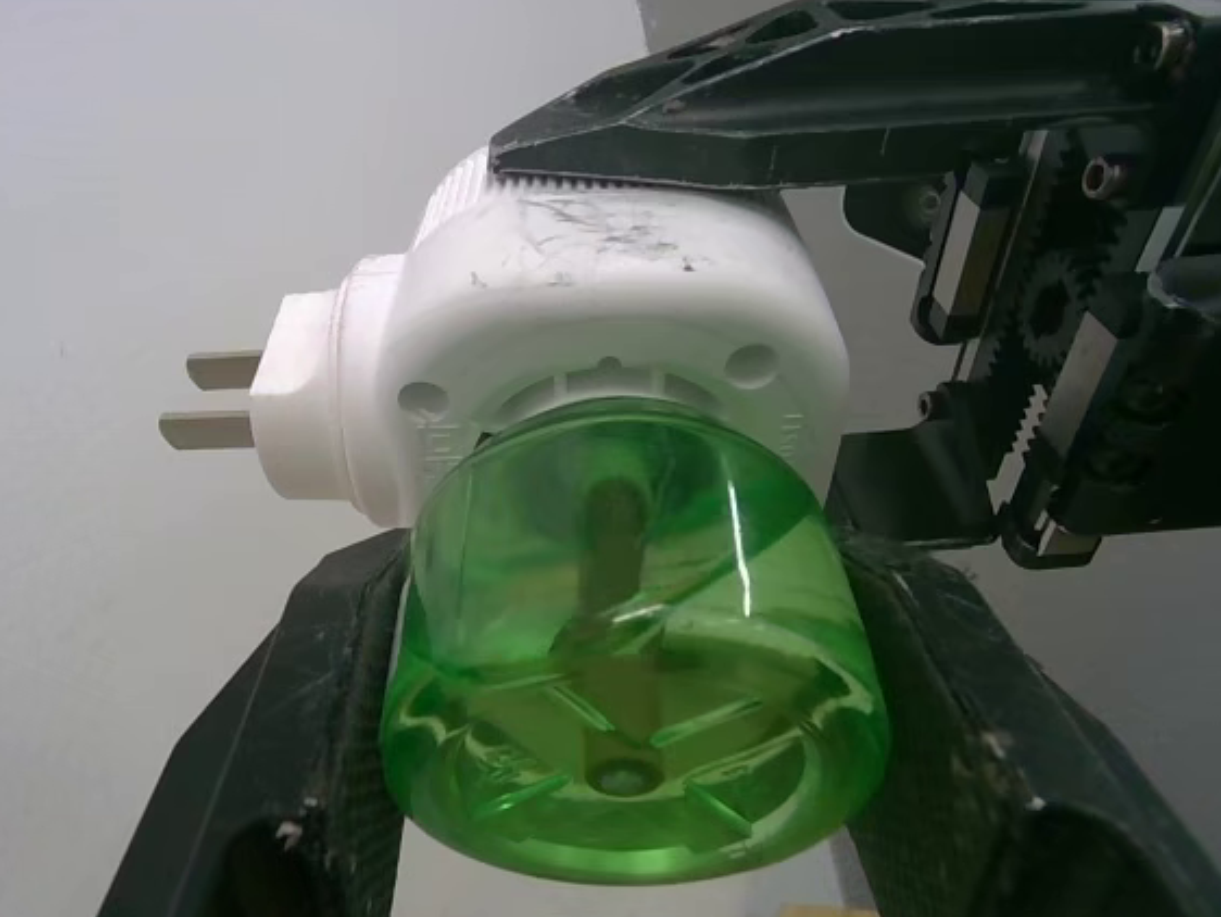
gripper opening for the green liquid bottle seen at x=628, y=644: 3.7cm.
